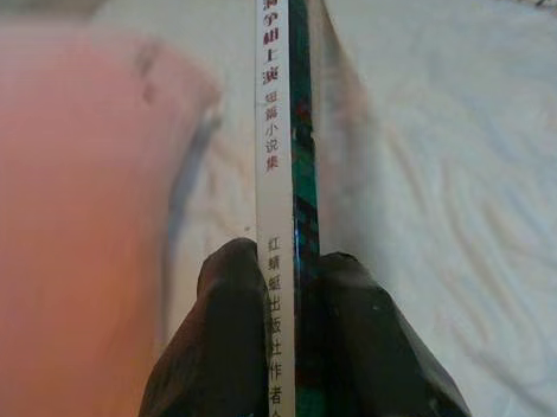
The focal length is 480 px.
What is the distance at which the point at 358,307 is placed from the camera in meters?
0.069

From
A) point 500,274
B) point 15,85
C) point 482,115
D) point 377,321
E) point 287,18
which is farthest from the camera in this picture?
point 482,115

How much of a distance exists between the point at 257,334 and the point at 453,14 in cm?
91.6

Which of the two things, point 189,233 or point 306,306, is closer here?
point 306,306

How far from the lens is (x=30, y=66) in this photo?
0.924 ft

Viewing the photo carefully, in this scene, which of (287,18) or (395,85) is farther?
(395,85)

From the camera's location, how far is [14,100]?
0.252 meters

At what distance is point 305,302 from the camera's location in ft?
0.255

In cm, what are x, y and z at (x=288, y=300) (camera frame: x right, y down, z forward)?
(0.2, 1.5, 7.6)

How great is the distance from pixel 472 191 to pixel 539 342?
6.12 inches

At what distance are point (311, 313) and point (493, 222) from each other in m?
0.345

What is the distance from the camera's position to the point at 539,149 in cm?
47.4

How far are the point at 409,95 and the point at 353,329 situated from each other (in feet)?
1.803

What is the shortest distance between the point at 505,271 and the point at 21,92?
326 mm

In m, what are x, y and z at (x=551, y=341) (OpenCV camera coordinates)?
(0.162, 0.080, 0.292)

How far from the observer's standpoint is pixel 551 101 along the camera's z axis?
0.564 meters

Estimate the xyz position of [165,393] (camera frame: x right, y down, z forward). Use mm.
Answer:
(-15, 25, 62)

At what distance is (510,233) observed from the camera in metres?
0.371

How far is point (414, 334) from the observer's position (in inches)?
2.69

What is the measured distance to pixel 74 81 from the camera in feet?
0.924

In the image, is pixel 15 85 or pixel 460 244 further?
pixel 460 244

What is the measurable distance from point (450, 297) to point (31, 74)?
0.295 metres

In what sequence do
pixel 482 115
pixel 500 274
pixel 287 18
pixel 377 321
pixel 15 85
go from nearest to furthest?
pixel 377 321
pixel 287 18
pixel 15 85
pixel 500 274
pixel 482 115
